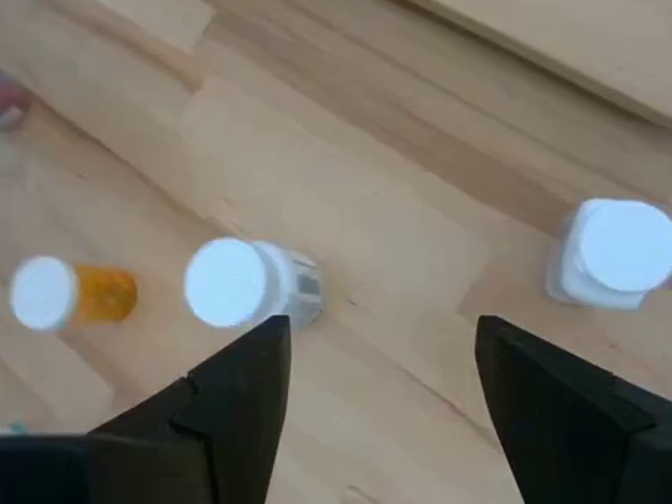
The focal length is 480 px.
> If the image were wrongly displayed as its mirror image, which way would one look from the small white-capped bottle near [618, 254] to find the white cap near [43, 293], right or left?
right
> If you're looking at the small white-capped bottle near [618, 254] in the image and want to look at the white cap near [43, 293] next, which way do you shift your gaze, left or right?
left
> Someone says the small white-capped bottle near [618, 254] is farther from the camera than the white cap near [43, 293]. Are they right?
no
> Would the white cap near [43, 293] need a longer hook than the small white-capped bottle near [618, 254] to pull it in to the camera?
yes
